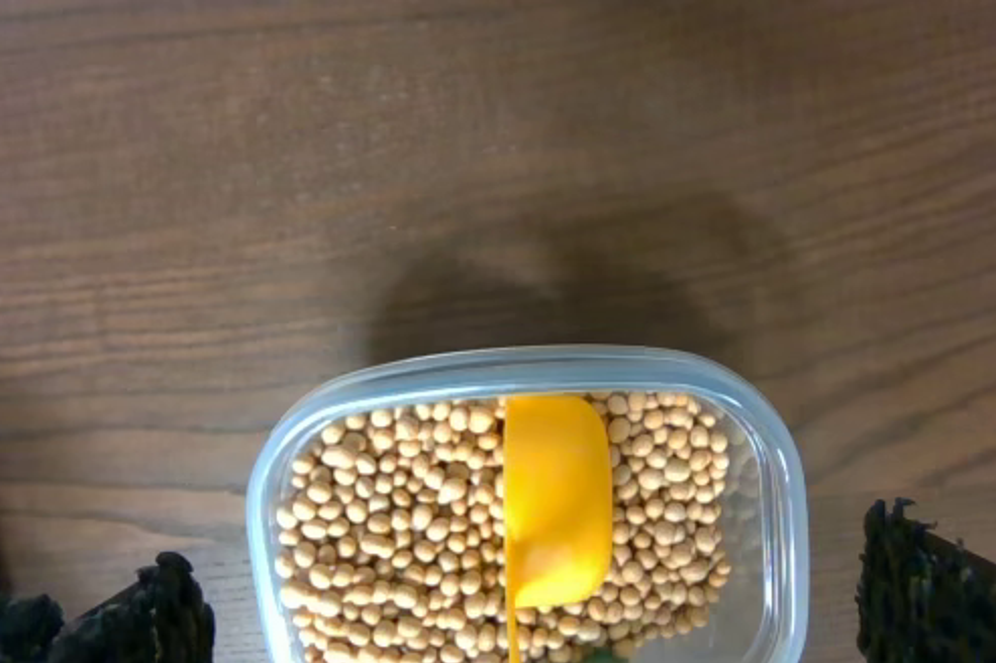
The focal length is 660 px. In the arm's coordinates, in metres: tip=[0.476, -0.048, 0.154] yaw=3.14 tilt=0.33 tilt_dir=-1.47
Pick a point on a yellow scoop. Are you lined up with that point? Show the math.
Yellow scoop: pixel (558, 443)
Where the gripper would land: (522, 443)
Gap right in the picture ≈ 0.011 m
Gap up in the picture ≈ 0.000 m
Picture right, in the arm's axes = (cos(yaw), sin(yaw)) = (cos(3.14), sin(3.14)) = (-1.000, 0.002)
Picture up, in the arm's axes = (-sin(yaw), cos(yaw)) = (-0.002, -1.000)
Move = gap right * picture right + gap up * picture up = 0.011 * (-1.000, 0.002) + 0.000 * (-0.002, -1.000) = (-0.011, 0.000) m
New position = tip + move = (0.476, -0.048) + (-0.011, 0.000) = (0.465, -0.048) m
Distance to move = sqrt((-0.011)^2 + 0.000^2) = 0.011 m
Lined up (within 0.02 m)? 0.011 < 0.02, so yes
